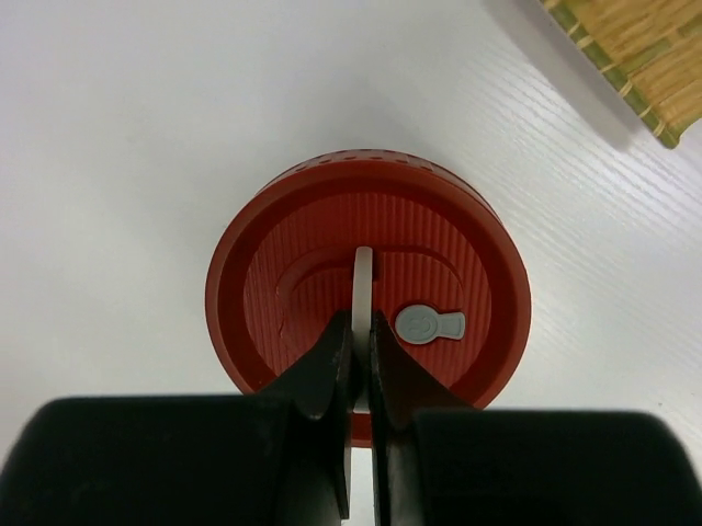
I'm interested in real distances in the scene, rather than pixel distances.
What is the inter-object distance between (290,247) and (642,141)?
0.762ft

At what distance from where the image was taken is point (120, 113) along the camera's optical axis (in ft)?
0.941

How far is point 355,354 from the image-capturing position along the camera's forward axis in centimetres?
10.7

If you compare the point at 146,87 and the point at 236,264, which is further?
the point at 146,87

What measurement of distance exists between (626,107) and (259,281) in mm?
239

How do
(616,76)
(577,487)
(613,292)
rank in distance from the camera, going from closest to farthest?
1. (577,487)
2. (616,76)
3. (613,292)

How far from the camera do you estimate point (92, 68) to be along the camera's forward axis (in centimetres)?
28.2

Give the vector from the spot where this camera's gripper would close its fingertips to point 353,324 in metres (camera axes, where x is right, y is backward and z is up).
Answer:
(-0.002, 0.027, 0.002)

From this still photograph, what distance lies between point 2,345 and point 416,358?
0.364 meters

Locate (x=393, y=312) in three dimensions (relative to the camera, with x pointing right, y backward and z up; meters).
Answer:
(0.013, -0.147, -0.017)

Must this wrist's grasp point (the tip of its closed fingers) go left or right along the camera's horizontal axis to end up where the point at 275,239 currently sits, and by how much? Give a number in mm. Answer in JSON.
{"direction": "left", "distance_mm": 28}

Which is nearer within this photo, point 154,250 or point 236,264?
point 236,264

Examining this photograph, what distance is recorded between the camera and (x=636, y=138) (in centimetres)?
25.3

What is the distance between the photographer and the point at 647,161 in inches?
10.06

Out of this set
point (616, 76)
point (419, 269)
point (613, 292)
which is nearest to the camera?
point (419, 269)

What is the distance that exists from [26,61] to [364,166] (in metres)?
0.294

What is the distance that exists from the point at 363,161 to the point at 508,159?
0.547 feet

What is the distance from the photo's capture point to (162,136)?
28.7 centimetres

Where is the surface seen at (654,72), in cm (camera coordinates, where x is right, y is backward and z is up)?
(15.7, -22.3, 10.1)

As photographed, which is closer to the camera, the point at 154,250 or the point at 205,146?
the point at 205,146

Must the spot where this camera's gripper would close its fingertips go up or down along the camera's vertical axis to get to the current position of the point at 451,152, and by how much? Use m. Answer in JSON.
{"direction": "up", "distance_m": 0.089}

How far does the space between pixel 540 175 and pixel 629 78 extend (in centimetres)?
6.7

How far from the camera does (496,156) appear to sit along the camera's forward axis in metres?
0.265

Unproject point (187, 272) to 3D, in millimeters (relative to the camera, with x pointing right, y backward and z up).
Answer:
(-123, -309, -6)

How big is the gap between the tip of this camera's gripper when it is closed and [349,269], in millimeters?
19

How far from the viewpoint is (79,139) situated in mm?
295

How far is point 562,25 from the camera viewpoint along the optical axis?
216mm
